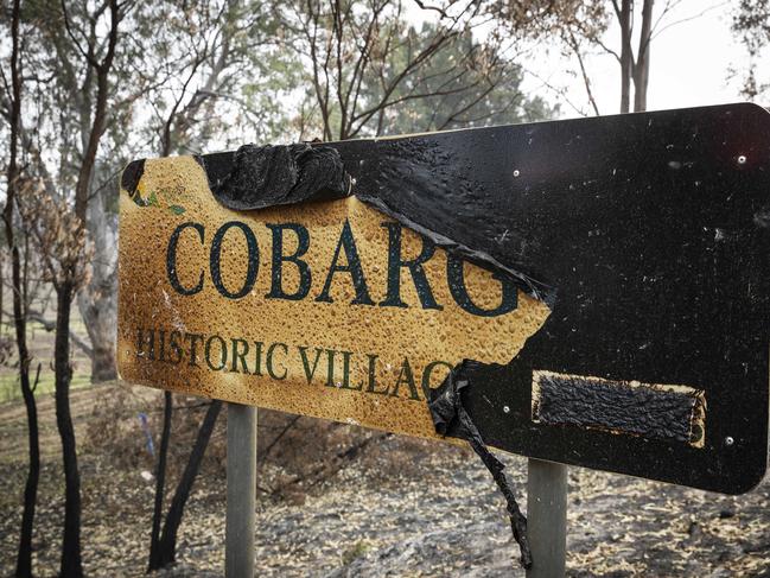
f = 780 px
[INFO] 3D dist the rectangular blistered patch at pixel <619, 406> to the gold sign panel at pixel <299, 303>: 0.80 m
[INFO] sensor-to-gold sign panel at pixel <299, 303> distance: 1.92 m
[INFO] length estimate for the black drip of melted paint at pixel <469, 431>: 0.45 m
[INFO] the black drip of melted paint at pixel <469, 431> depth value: 1.65 m
